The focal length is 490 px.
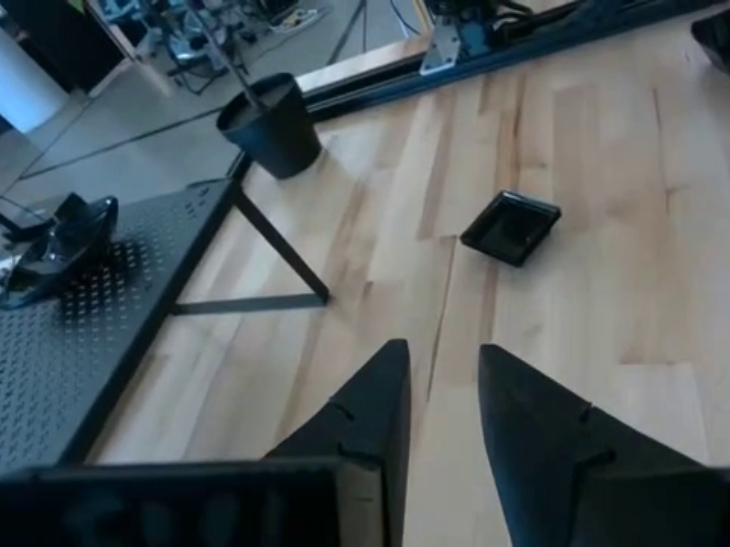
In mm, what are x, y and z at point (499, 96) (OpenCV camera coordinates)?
(159, -209, 571)

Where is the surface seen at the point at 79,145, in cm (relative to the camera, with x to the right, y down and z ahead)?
(-239.1, -108.1, 431.4)

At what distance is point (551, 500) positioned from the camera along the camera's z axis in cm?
6.5

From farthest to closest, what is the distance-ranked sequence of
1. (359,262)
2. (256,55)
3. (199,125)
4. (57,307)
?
(256,55) → (199,125) → (359,262) → (57,307)

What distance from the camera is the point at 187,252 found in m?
0.35

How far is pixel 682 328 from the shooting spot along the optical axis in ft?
0.99

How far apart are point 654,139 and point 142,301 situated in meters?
0.43

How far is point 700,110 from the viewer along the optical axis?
0.41m

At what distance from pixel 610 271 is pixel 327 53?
337.1cm

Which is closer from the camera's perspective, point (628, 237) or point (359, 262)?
point (628, 237)

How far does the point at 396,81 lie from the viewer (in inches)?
26.62

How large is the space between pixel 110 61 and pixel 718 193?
5786mm

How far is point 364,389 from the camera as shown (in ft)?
0.26

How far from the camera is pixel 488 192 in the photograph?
475 millimetres

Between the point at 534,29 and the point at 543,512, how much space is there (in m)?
0.66

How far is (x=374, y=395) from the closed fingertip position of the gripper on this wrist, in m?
0.03

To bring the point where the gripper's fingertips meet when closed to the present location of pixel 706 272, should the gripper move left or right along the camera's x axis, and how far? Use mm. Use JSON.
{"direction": "right", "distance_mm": 215}

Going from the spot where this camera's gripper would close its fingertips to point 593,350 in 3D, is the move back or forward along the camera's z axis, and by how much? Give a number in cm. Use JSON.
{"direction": "forward", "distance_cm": 21.4}

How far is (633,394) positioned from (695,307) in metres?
0.07

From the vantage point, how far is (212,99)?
3649 millimetres

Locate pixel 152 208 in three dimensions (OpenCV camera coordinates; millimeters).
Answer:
(-176, -54, 424)

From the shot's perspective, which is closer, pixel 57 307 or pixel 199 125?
pixel 57 307

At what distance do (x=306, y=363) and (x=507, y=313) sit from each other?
7.21 inches

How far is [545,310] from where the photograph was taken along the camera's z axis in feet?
1.18

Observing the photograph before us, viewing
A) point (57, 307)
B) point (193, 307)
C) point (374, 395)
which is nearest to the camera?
point (374, 395)

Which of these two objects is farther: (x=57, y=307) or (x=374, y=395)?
(x=57, y=307)

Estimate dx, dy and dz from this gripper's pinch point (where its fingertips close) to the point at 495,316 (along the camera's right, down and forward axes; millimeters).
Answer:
(83, 14, 270)
